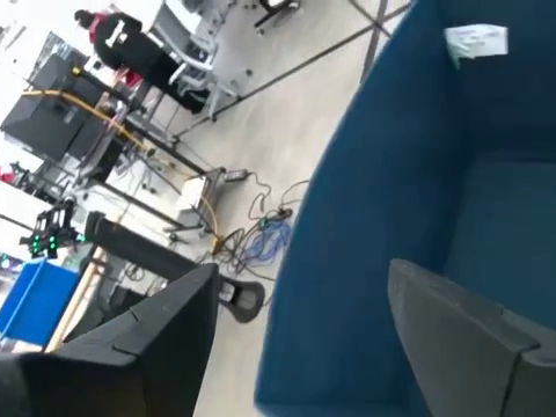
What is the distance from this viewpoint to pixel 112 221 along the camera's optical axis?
1688 millimetres

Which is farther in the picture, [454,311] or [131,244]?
[131,244]

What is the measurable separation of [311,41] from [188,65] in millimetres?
1280

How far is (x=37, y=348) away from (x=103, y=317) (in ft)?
1.25

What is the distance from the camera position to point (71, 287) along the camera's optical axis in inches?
82.36

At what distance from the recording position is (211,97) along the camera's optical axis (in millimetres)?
4032

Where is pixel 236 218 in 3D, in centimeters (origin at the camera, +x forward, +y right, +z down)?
(283.4, -31.1, 7.5)

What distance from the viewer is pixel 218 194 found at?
3.20 metres

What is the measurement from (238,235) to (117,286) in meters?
0.87

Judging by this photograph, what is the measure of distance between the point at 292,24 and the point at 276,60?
0.46 meters

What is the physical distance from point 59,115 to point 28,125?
0.20 metres

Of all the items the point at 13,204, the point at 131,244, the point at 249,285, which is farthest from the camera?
the point at 13,204

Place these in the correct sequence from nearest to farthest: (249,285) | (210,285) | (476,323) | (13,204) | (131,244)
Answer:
1. (476,323)
2. (210,285)
3. (131,244)
4. (249,285)
5. (13,204)

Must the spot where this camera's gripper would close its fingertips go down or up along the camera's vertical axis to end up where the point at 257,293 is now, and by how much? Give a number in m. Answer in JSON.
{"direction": "down", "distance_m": 0.497}

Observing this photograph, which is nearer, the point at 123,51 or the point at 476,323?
the point at 476,323

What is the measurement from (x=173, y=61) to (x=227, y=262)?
2.23 meters

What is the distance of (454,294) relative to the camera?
0.267 feet

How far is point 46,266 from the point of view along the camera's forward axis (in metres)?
2.04

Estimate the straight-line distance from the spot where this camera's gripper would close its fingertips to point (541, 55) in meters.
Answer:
0.34

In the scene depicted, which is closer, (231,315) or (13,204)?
(231,315)

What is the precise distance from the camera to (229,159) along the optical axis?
3363 millimetres

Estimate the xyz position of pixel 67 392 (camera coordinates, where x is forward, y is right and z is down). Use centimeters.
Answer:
(4.1, -2.4, 2.1)

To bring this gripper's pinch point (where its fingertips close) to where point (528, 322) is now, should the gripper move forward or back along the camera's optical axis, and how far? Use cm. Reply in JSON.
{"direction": "back", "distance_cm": 4.1}

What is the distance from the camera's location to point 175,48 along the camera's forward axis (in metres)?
3.65

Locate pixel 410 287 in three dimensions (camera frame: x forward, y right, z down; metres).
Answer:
(0.096, 0.034, 0.020)

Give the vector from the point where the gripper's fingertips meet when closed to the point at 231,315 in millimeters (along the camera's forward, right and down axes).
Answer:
(2250, -306, 657)

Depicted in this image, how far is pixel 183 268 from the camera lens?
191.7 cm
